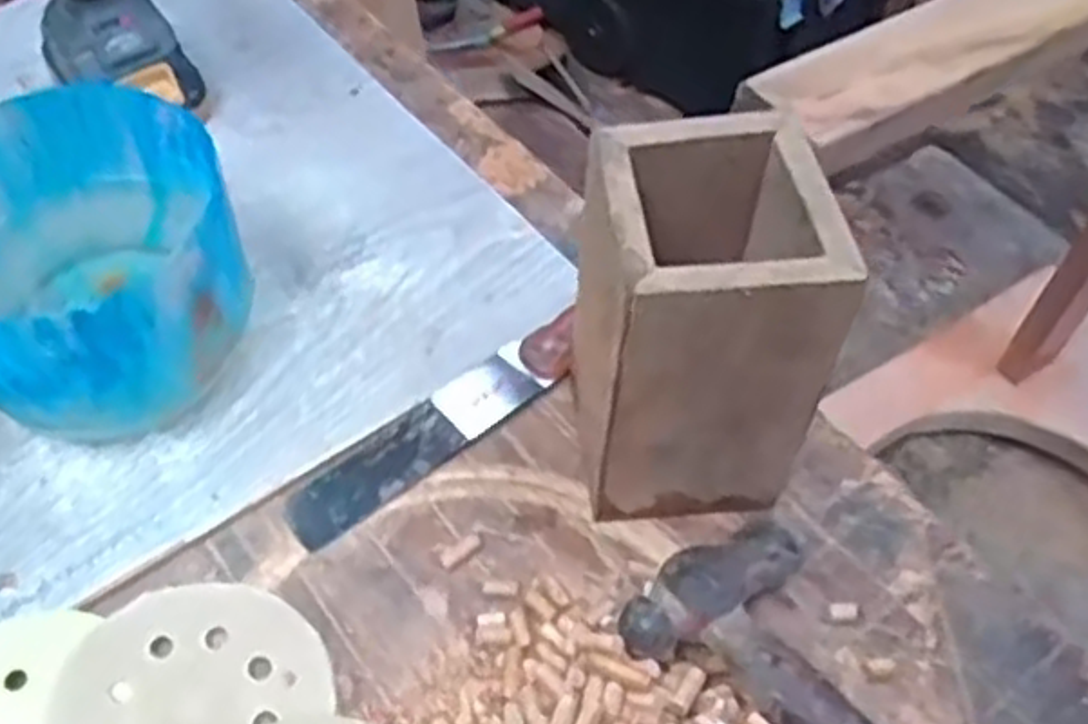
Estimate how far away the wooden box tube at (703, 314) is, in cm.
48.5
